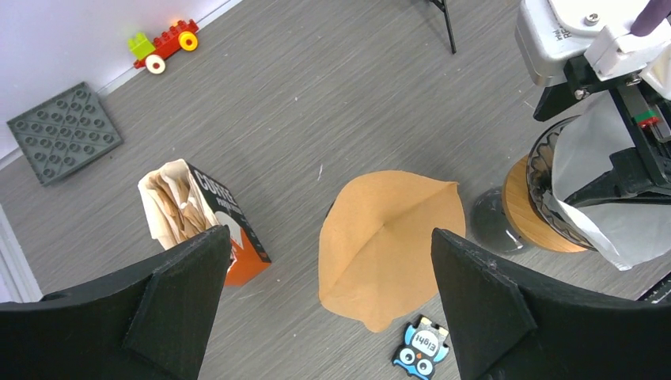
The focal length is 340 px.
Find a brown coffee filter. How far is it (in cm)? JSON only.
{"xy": [395, 203], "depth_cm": 26.8}
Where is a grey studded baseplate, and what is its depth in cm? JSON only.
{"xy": [66, 134], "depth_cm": 52.3}
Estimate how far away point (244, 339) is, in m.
0.449
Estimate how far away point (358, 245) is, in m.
0.279
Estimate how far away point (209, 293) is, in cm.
12.4
